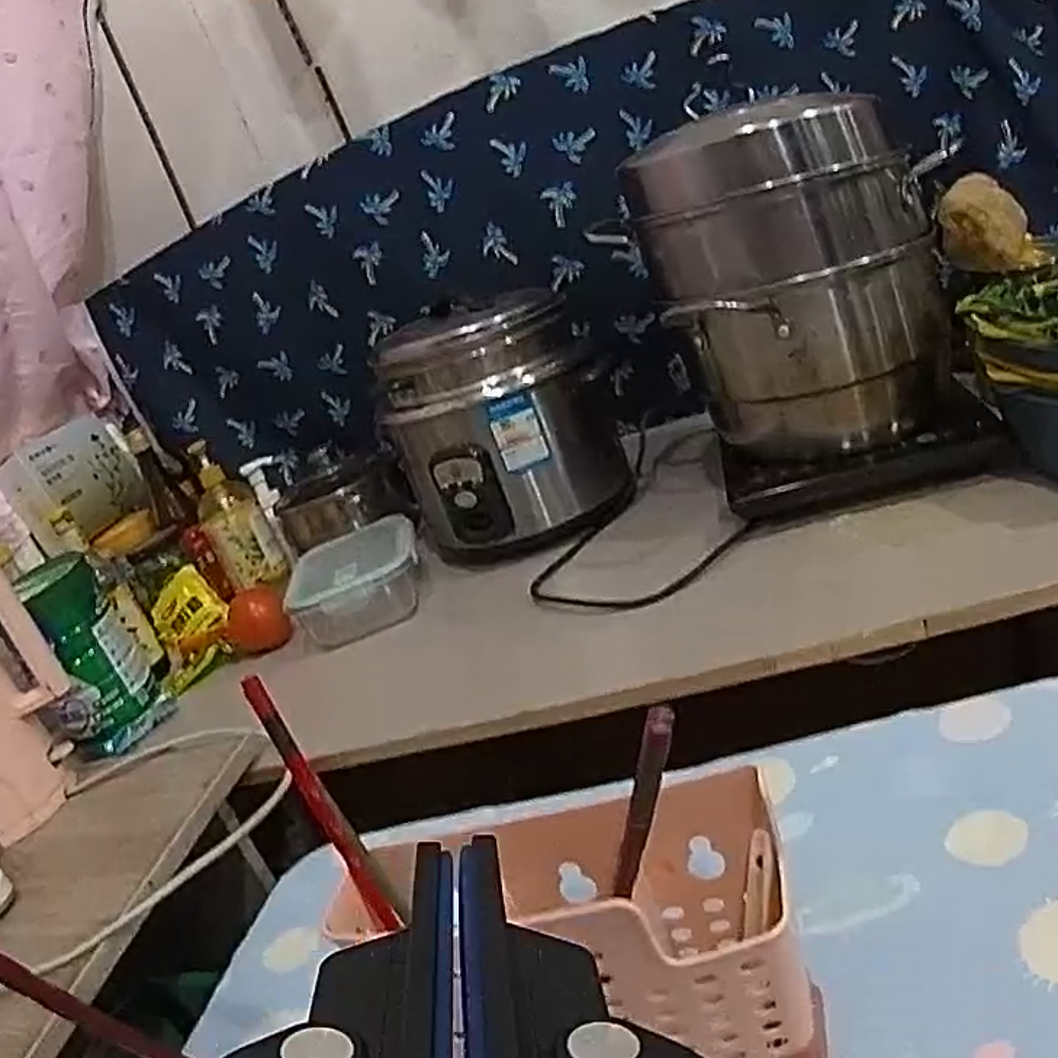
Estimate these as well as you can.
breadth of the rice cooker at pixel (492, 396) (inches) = 9
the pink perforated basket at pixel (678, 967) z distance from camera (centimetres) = 32
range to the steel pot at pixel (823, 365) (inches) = 28
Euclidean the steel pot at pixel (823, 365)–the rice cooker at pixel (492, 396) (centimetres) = 33
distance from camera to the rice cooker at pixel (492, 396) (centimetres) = 88
